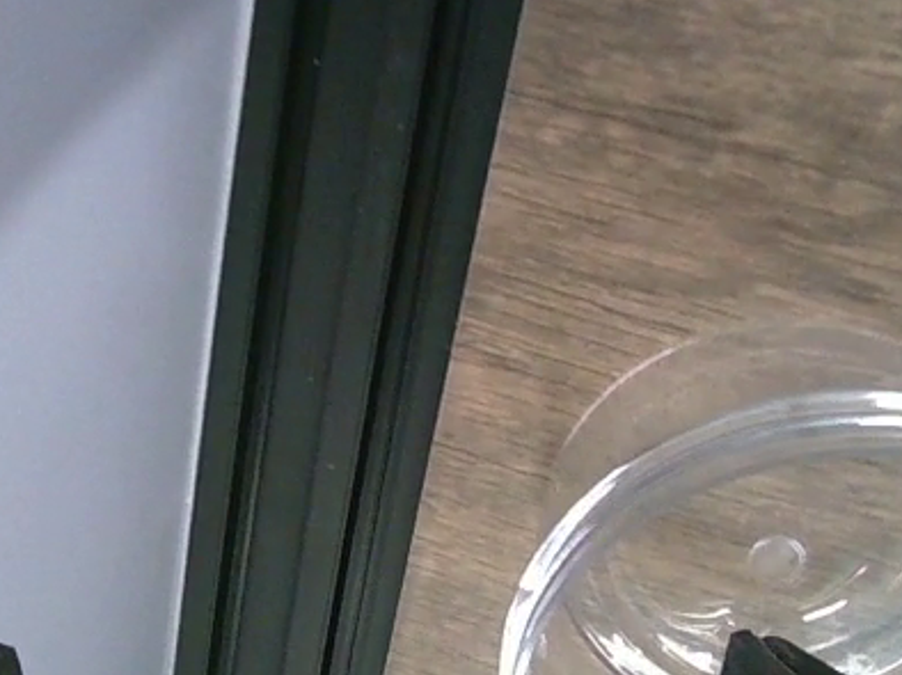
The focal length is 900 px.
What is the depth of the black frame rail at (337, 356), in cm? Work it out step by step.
Real size ≈ 4.7 cm
Endpoints: (216, 338), (445, 372)
Size in the image = √((445 - 216)² + (372 - 338)²) = 232 px
Depth = focal length × real size / size in the image = 900 × 4.7 / 232 = 18.2 cm
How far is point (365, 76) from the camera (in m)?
0.16
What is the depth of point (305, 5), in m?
0.16
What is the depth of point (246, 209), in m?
0.17
